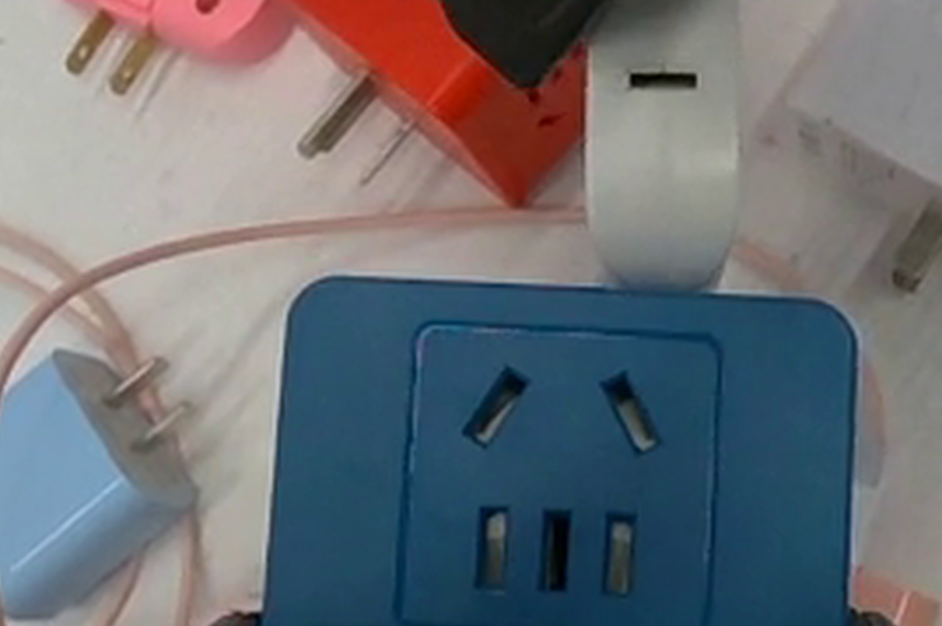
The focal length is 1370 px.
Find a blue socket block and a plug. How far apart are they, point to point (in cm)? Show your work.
Blue socket block: pixel (562, 571), depth ≈ 13.3 cm
Plug: pixel (667, 169), depth ≈ 14.2 cm
Gap across the image ≈ 4.2 cm
Depth gap = 14.2 − 13.3 = 0.9 cm
Straight-line distance = √(gap across the image² + depth gap²) = √(4.2² + 0.9²) = 4.3 cm
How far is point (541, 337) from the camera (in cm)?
13.5
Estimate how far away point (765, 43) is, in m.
0.30
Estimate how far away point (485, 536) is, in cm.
13.4
